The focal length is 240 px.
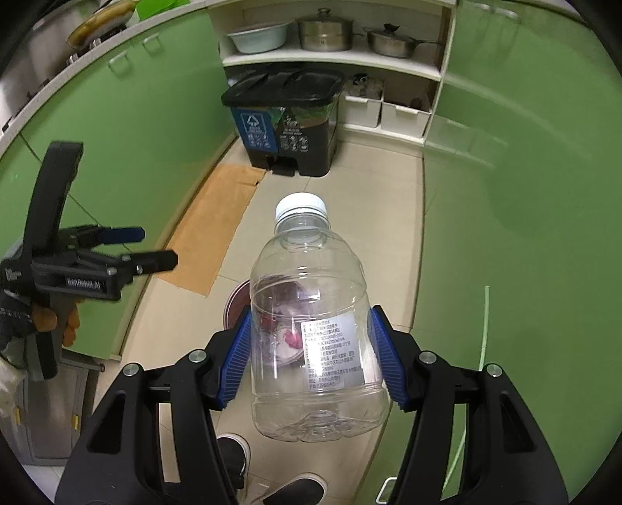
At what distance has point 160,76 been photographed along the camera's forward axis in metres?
0.511

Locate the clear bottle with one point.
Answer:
[314, 326]

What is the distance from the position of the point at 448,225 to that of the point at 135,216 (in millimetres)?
939

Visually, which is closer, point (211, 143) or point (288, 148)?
point (288, 148)

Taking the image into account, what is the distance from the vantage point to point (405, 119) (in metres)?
0.843

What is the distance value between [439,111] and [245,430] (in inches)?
48.04

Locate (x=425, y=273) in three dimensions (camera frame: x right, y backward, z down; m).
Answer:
(0.323, -0.616, 0.060)

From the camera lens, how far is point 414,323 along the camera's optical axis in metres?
0.598

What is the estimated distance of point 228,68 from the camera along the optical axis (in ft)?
2.698

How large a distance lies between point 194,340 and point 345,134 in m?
1.043

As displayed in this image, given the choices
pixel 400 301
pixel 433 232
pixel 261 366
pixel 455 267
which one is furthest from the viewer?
pixel 400 301

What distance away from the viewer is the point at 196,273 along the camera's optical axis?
2.556 feet

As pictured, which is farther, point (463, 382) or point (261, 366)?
point (261, 366)

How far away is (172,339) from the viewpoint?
67.1 cm

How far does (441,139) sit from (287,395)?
0.814 metres

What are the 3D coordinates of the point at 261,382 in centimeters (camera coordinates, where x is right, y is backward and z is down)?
(-2.0, -8.7, 5.3)

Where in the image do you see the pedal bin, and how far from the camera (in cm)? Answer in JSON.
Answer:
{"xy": [286, 116], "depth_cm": 68.8}

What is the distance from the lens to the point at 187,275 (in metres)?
0.777

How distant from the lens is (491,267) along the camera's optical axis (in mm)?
269
